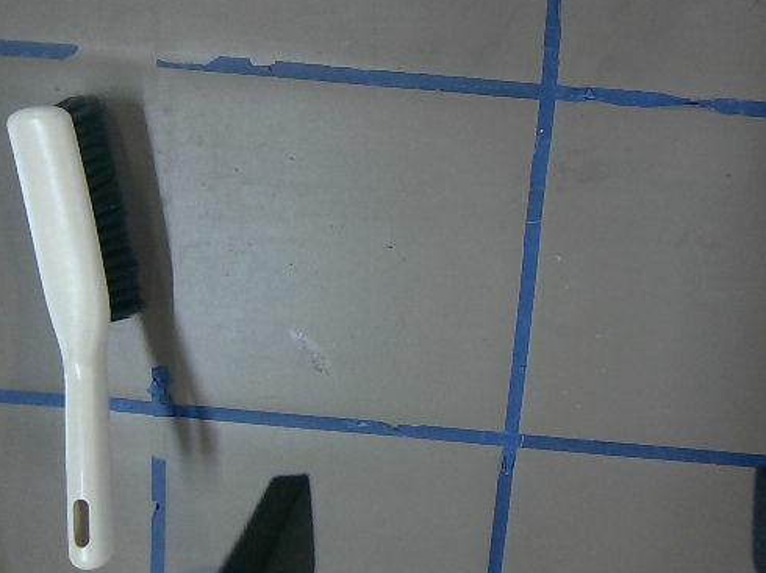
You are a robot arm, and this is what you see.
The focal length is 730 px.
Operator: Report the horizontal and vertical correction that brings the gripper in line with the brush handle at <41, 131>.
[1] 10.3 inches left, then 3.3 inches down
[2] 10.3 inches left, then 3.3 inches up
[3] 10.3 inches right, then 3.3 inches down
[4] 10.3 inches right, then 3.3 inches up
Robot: [2]
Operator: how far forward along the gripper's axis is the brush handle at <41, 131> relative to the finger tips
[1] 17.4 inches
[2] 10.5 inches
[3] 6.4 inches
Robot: [2]
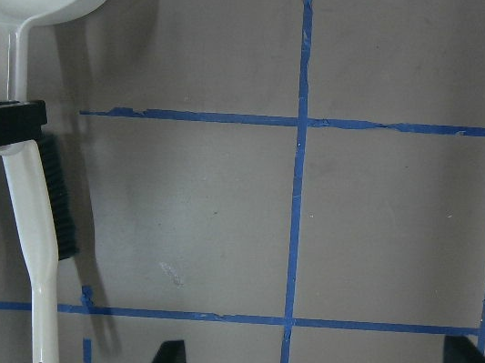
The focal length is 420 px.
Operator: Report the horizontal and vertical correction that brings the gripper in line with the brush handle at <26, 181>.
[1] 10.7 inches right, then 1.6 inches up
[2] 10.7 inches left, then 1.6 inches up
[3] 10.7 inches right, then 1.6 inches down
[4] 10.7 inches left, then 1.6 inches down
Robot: [2]
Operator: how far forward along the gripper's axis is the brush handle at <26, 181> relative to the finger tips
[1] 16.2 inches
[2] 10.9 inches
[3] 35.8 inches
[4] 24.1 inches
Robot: [2]
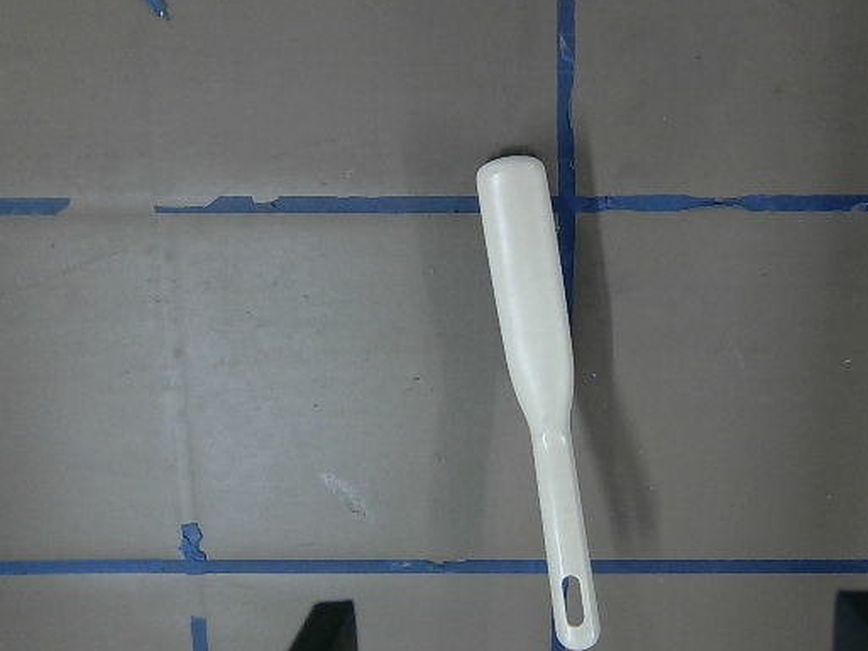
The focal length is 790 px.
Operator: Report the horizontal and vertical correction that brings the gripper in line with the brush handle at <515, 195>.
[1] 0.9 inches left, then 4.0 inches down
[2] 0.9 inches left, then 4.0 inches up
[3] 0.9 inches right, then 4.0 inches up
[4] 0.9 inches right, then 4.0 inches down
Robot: [2]
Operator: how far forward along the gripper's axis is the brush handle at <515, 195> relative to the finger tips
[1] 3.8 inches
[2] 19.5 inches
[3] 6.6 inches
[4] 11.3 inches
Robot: [4]
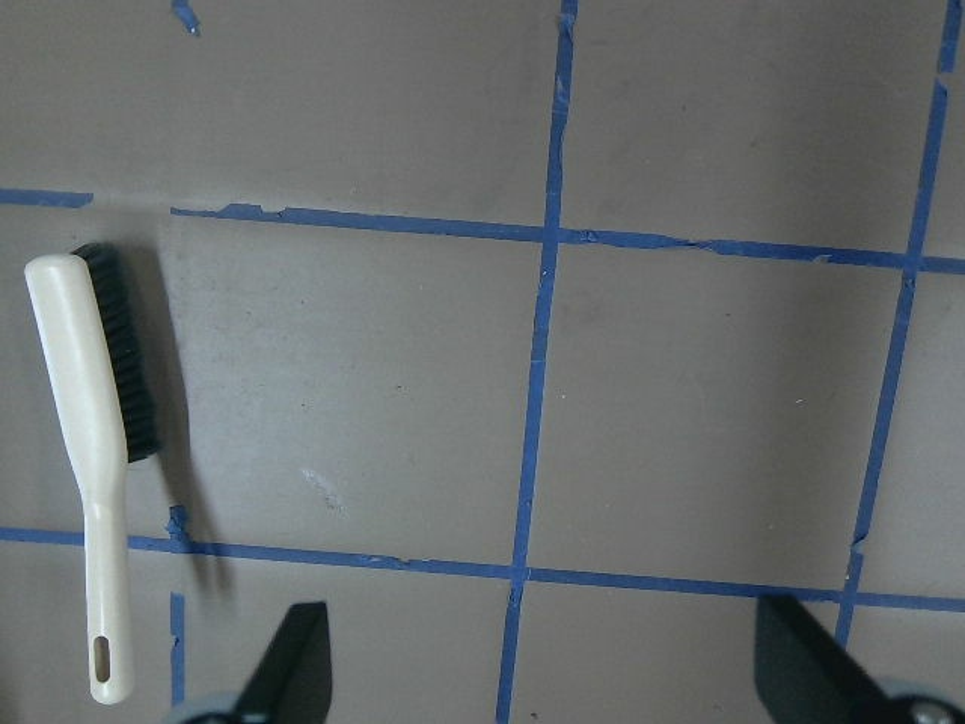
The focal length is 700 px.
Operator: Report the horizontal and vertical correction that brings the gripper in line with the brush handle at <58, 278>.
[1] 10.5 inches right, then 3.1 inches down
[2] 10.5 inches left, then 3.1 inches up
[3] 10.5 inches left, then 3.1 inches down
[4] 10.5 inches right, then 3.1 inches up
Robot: [2]
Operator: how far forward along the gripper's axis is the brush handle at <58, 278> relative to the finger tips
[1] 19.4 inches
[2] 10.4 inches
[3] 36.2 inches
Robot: [2]
